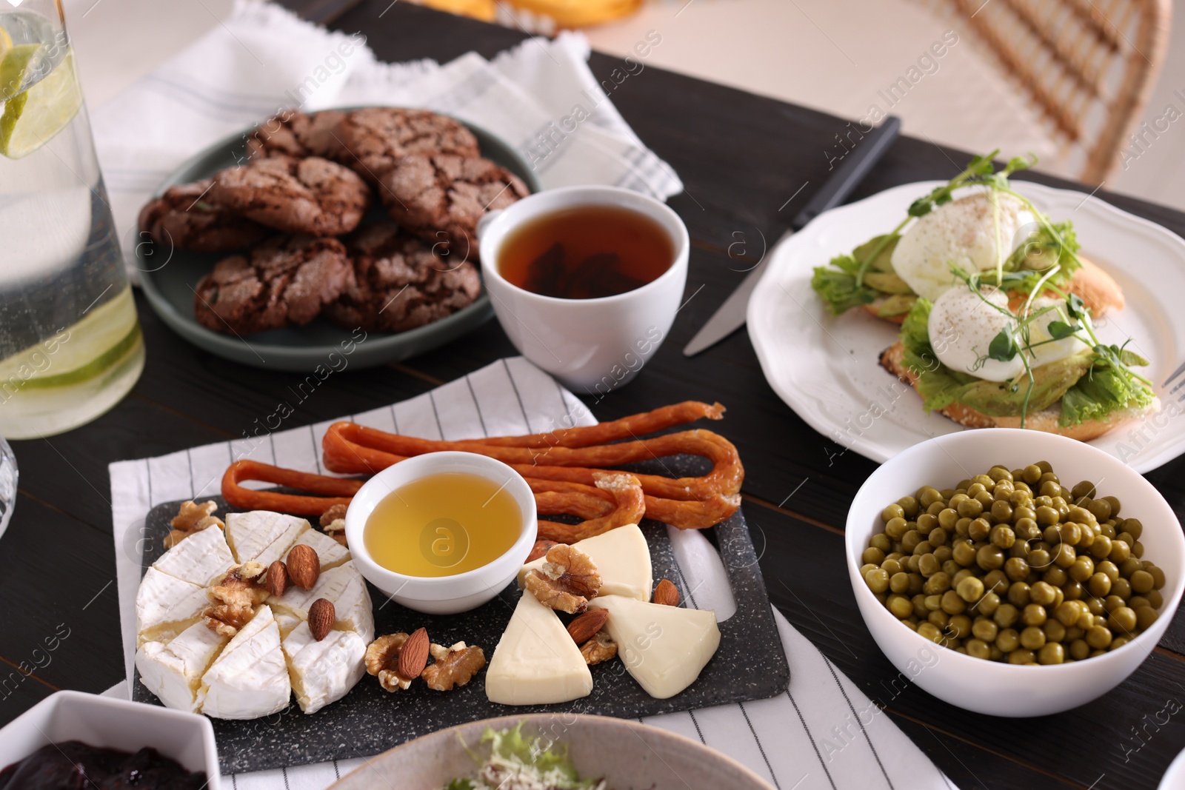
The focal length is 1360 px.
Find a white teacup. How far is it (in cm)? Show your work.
Pixel: (584, 323)
Opposite edges: (506, 209), (643, 363)
Apparent span = sqrt((643 - 506)^2 + (363 - 209)^2) = 206 px
True span ≈ 10.5 cm
Distance from the camera = focal length * true span / apparent span = 1360 * 10.5 / 206 = 69.3 cm
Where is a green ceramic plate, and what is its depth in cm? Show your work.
Pixel: (320, 332)
Opposite edges: (146, 289), (483, 289)
Apparent span = 483 - 146 = 337 px
True span ≈ 18.3 cm
Distance from the camera = focal length * true span / apparent span = 1360 * 18.3 / 337 = 73.9 cm
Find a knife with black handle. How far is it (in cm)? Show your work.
Pixel: (809, 212)
Opposite edges: (690, 355), (896, 118)
Apparent span = sqrt((896 - 690)^2 + (355 - 118)^2) = 314 px
True span ≈ 18.6 cm
Distance from the camera = focal length * true span / apparent span = 1360 * 18.6 / 314 = 80.6 cm
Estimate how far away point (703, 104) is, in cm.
91.8
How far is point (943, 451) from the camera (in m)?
0.604
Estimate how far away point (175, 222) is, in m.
0.750
